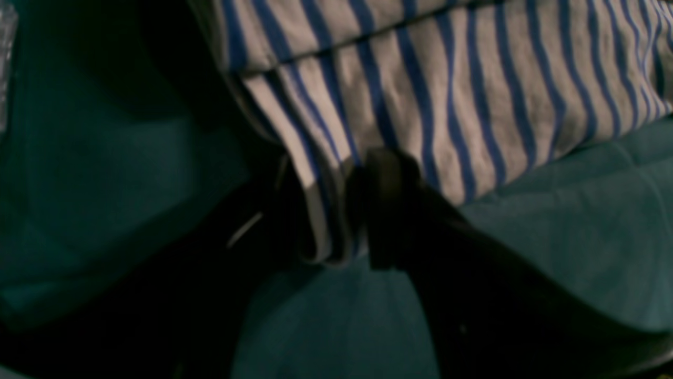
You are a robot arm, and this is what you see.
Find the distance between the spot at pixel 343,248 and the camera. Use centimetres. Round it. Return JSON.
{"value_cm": 10}
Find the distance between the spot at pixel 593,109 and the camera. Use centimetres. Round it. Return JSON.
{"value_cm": 14}
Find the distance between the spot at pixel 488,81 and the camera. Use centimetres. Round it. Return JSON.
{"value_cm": 12}
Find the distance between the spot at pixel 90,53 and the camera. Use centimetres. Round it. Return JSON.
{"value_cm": 9}
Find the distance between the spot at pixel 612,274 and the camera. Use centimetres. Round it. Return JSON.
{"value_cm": 16}
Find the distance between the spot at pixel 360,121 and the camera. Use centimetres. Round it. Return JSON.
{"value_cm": 11}
